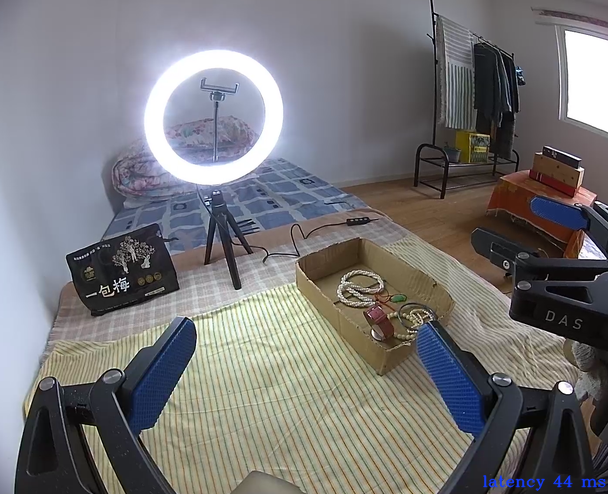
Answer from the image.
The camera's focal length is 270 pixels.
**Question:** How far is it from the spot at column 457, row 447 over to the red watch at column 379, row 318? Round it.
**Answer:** 0.22 m

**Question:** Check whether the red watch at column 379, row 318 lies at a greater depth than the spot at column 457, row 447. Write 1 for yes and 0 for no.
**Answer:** 1

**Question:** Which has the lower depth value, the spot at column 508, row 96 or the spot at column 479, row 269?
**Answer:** the spot at column 479, row 269

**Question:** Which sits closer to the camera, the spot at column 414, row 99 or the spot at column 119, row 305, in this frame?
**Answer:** the spot at column 119, row 305

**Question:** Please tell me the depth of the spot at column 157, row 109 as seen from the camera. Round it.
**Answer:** 0.37 m

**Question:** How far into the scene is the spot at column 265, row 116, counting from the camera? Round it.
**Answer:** 0.46 m

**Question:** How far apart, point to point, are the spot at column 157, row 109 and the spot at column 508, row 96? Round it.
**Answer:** 2.53 m

